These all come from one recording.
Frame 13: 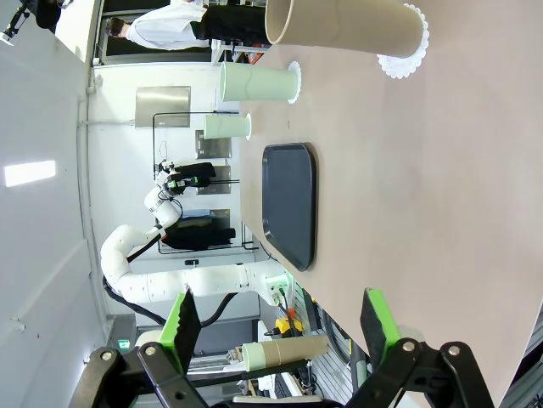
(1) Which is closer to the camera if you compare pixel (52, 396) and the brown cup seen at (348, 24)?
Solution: Out of pixel (52, 396) and the brown cup seen at (348, 24), closest to the camera is the brown cup seen at (348, 24).
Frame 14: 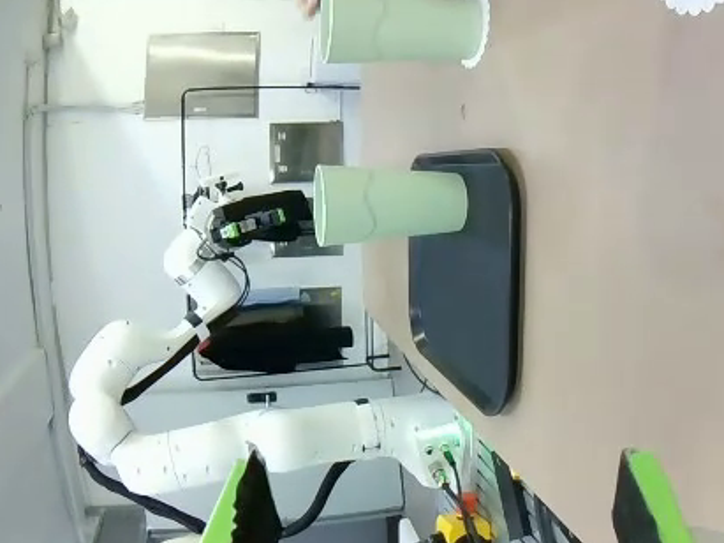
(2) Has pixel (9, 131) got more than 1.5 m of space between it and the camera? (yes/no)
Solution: yes
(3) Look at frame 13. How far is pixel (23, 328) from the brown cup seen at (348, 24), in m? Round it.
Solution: The distance of pixel (23, 328) from the brown cup seen at (348, 24) is about 2.8 m.
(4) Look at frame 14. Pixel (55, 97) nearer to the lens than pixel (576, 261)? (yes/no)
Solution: no
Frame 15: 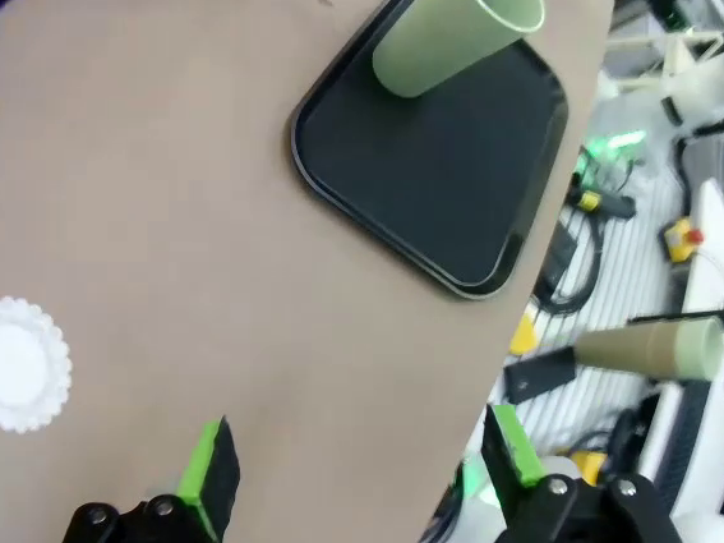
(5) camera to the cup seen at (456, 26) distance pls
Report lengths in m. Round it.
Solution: The image puts the cup seen at (456, 26) at a depth of 0.3 m.
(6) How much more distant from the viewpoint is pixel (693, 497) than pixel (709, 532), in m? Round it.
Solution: In this image, pixel (693, 497) is behind pixel (709, 532) by roughly 0.5 m.
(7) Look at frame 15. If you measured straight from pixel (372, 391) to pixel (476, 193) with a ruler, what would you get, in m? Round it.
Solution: Taking depth into account, pixel (372, 391) and pixel (476, 193) are 0.2 m apart.
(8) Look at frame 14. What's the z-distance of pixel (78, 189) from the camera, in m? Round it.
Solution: From the lens, pixel (78, 189) is about 4.2 m away.
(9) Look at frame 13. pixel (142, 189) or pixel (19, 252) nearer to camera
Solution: Between pixel (142, 189) and pixel (19, 252), the one that comes first in depth is pixel (19, 252).
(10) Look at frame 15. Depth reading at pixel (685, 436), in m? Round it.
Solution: The camera sees pixel (685, 436) at a depth of 0.7 m.
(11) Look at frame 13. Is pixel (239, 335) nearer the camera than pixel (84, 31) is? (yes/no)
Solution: no
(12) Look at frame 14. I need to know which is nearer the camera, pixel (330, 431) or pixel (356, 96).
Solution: In the comparison between pixel (330, 431) and pixel (356, 96), the closer to the camera is pixel (330, 431).
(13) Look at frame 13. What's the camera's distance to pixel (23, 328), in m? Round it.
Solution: From the lens, pixel (23, 328) is about 1.8 m away.
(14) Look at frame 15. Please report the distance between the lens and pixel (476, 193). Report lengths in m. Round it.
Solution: The camera sees pixel (476, 193) at a depth of 0.5 m.
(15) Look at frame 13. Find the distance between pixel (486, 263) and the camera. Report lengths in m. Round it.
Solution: The camera is separated from pixel (486, 263) by 0.2 m.
